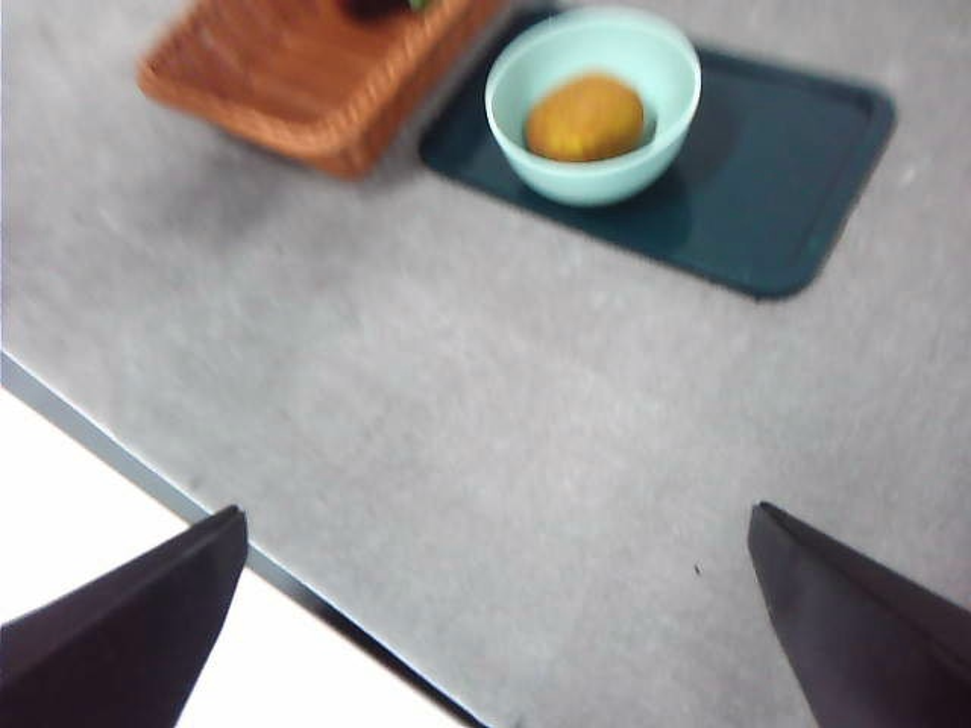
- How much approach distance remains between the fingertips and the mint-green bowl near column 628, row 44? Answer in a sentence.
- The fingertips would draw even with the mint-green bowl near column 628, row 44 after a forward move of 13.8 in.
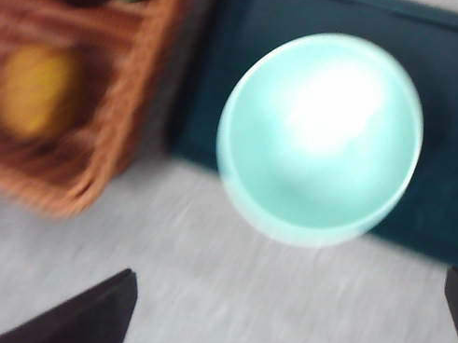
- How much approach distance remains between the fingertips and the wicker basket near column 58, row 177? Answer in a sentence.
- The fingertips would draw even with the wicker basket near column 58, row 177 after a forward move of 7.0 in.
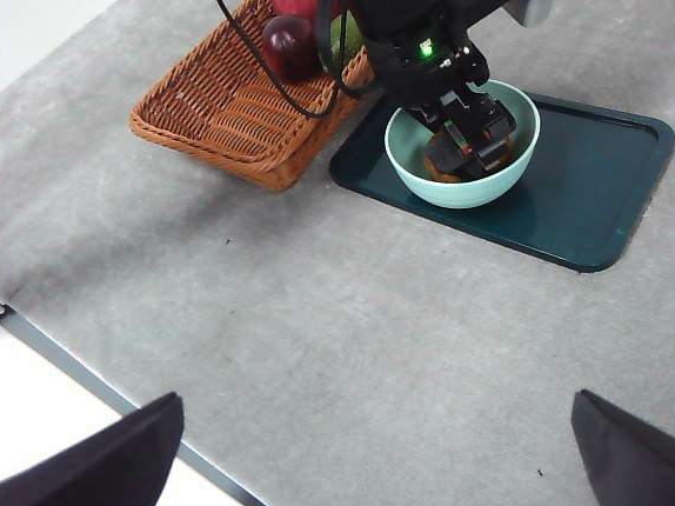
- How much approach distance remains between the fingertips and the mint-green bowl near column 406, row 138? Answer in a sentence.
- The fingertips would draw even with the mint-green bowl near column 406, row 138 after a forward move of 13.8 in.
